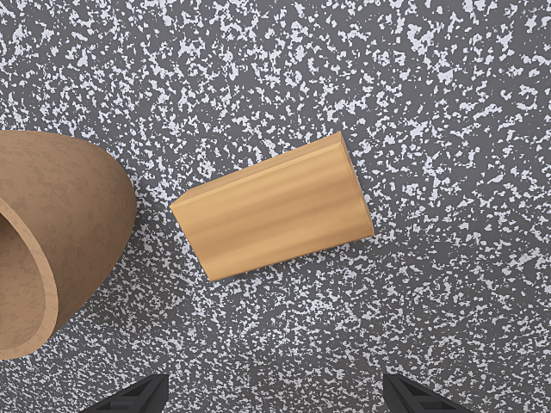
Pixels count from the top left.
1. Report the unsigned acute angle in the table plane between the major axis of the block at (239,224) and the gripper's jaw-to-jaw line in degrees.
23
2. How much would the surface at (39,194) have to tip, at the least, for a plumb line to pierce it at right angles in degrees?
89
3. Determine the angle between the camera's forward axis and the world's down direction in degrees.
24
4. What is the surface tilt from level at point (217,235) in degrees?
0
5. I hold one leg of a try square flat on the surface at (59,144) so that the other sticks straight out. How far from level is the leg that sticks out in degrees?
10
